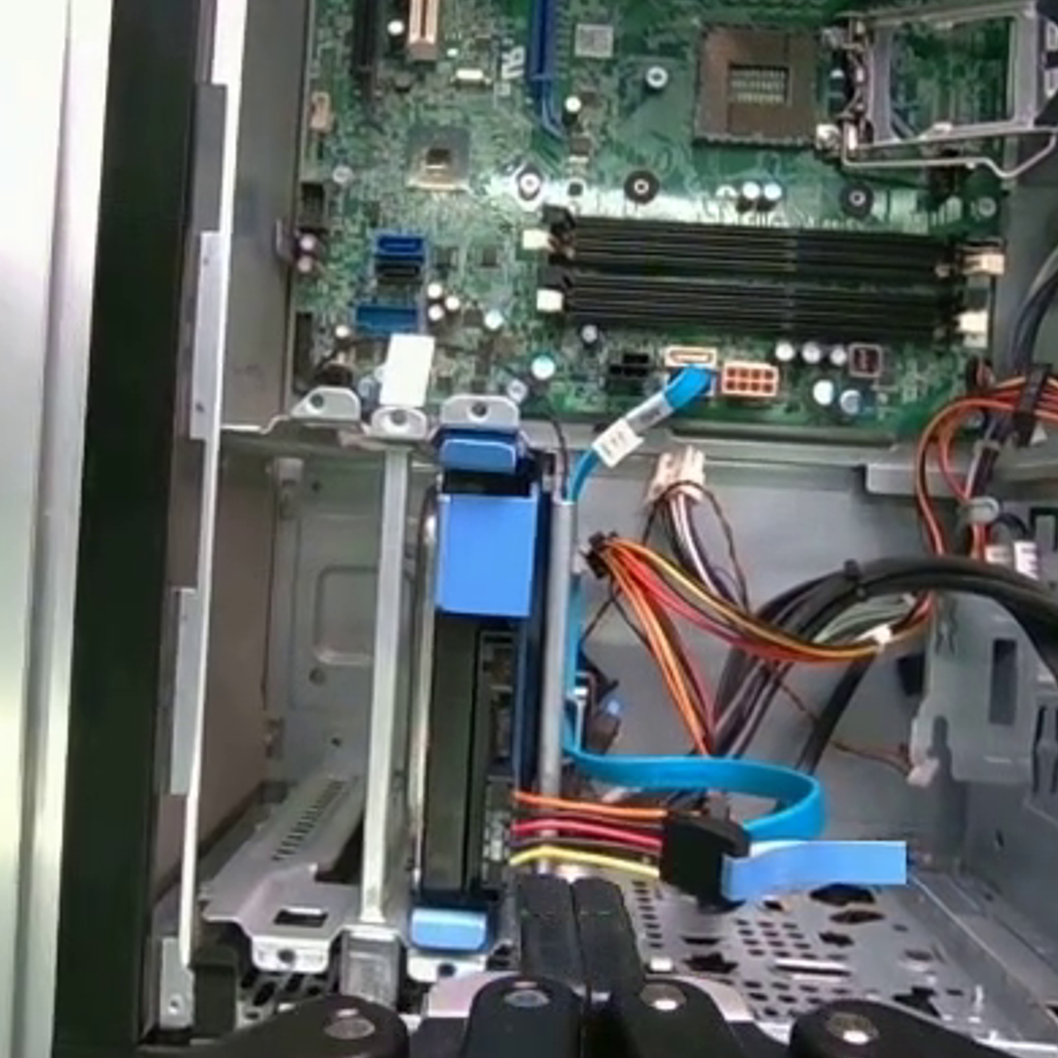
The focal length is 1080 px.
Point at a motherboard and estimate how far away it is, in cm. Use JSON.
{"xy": [598, 169], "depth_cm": 37.4}
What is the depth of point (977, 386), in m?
0.36
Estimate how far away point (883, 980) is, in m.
0.28
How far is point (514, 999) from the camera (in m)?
0.11
